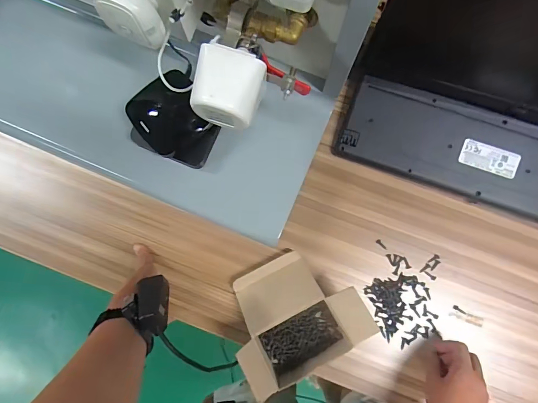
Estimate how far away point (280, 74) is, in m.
0.367
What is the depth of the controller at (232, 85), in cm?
35.2
